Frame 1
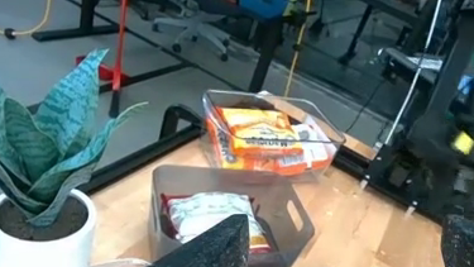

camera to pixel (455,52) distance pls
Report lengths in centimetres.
approximately 71 centimeters
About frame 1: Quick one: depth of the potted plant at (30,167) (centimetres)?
approximately 41 centimeters
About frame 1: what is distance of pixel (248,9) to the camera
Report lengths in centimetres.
approximately 209 centimeters
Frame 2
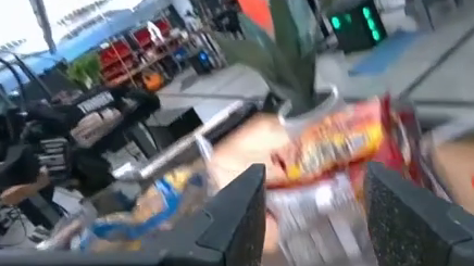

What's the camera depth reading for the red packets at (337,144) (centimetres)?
approximately 28 centimeters
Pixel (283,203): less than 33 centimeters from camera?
yep
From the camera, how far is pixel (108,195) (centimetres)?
approximately 72 centimeters
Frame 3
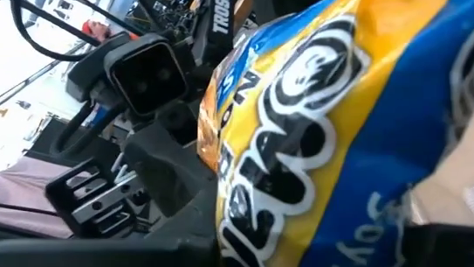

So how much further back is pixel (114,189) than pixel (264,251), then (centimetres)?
approximately 13 centimeters
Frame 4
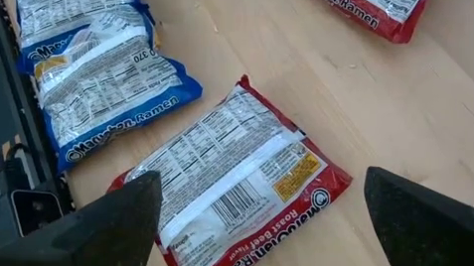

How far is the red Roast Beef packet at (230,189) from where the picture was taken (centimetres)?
approximately 20 centimeters
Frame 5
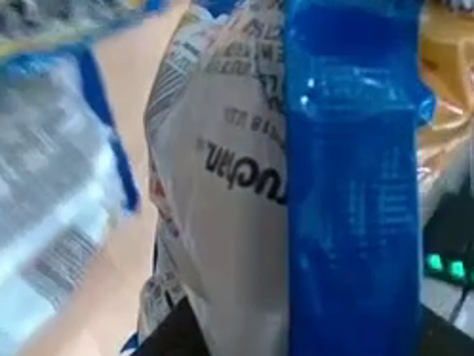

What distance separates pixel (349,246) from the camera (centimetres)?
approximately 7 centimeters
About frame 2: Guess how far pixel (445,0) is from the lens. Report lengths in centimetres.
approximately 354 centimeters
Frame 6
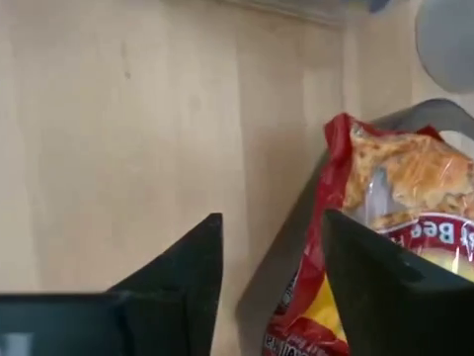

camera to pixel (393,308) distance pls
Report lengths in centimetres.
approximately 6 centimeters
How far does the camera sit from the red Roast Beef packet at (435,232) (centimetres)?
approximately 16 centimeters
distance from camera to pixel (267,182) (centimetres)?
approximately 22 centimeters
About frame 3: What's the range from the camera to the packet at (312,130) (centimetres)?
approximately 6 centimeters
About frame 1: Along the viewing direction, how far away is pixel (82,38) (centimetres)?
approximately 310 centimeters
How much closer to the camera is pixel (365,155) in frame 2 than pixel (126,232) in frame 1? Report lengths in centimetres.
32 centimeters
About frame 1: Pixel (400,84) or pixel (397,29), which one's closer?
pixel (400,84)
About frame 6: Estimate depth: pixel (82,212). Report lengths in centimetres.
approximately 20 centimeters
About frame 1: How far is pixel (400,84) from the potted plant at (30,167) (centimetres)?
approximately 118 centimeters
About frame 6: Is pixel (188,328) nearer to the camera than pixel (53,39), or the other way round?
pixel (188,328)
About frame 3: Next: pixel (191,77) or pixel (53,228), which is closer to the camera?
pixel (191,77)
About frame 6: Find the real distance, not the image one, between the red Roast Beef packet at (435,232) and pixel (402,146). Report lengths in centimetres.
approximately 5 centimeters
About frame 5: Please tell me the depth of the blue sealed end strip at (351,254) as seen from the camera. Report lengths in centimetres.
approximately 7 centimeters
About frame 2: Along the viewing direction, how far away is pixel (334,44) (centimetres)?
approximately 455 centimeters
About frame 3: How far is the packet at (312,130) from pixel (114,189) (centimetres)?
approximately 18 centimeters
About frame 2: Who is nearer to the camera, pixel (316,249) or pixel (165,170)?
pixel (316,249)
